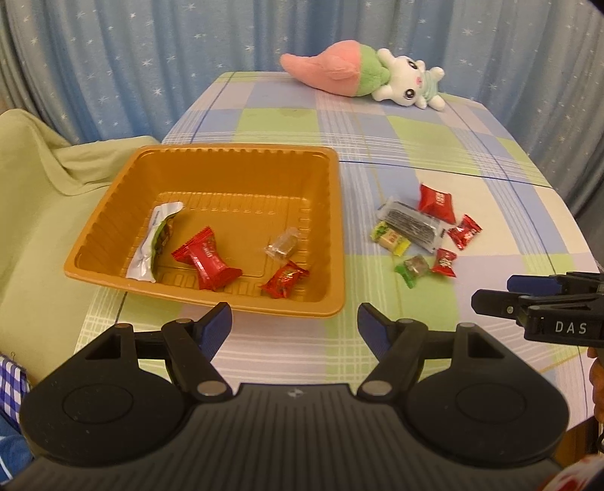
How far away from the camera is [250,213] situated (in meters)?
0.348

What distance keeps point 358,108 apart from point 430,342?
1.849 ft

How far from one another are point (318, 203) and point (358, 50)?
41.3 cm

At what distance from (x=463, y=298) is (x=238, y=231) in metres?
0.279

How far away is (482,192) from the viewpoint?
0.394m

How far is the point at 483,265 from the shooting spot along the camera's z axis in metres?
0.305

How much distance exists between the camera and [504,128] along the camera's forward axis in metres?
0.564

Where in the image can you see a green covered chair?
[42, 181]

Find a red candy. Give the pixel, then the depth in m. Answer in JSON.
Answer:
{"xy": [206, 259], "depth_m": 0.266}

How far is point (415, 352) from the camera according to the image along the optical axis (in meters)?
0.074

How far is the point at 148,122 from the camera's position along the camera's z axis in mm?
881

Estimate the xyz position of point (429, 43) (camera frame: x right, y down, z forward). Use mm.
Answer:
(415, -602, 637)

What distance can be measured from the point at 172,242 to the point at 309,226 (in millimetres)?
166

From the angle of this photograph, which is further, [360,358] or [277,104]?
[277,104]

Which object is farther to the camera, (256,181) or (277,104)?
(277,104)

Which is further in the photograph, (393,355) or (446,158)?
(446,158)

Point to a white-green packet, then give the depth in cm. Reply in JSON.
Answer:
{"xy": [157, 236], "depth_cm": 28.7}

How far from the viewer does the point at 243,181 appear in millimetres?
356

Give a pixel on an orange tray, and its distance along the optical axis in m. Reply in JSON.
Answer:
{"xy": [227, 155], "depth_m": 0.334}

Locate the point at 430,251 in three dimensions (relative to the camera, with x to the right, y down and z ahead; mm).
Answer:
(162, 15, 308)

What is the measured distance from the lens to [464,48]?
0.581 meters
